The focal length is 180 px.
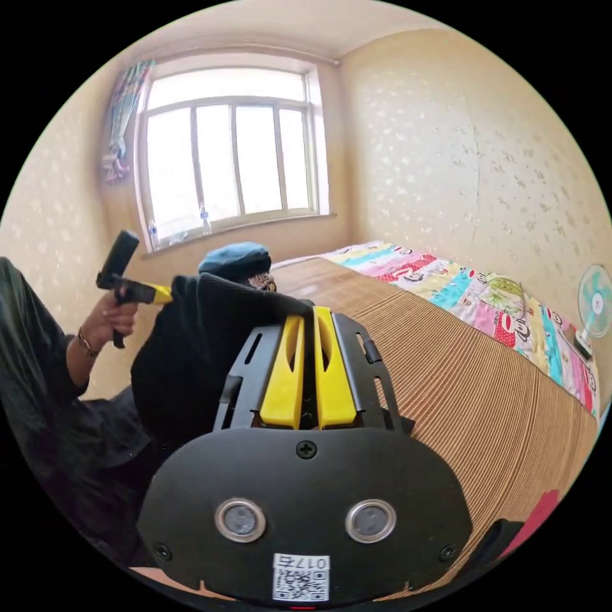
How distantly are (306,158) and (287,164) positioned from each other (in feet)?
0.904

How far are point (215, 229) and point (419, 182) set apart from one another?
2021 millimetres

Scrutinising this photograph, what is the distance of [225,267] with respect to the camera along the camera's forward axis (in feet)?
2.340

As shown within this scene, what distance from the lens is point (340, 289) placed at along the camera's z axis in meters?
0.931

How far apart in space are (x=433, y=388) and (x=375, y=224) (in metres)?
1.938

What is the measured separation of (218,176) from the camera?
1379 mm

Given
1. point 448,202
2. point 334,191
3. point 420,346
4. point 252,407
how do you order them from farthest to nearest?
point 334,191
point 448,202
point 420,346
point 252,407

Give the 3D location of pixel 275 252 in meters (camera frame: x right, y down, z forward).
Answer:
(-0.310, -0.647, 1.818)

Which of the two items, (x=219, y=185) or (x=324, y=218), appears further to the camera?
(x=324, y=218)

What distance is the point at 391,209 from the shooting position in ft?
5.115

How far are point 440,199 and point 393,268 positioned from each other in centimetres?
85.9

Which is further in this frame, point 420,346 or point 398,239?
point 398,239

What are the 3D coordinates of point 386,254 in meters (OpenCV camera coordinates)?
(0.729, -0.521, 1.433)

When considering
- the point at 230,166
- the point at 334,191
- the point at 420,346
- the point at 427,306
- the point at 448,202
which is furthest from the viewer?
the point at 334,191

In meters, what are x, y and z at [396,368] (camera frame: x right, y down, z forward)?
(0.277, 0.168, 0.477)

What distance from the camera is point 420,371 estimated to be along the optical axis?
0.451 m

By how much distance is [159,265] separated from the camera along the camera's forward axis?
1.312 meters

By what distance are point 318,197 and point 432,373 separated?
2218 mm

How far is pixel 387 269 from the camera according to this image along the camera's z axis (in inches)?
44.62

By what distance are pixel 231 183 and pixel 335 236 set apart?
4.444 feet

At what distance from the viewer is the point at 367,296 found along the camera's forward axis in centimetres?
84.4

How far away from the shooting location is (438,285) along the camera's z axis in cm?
89.2
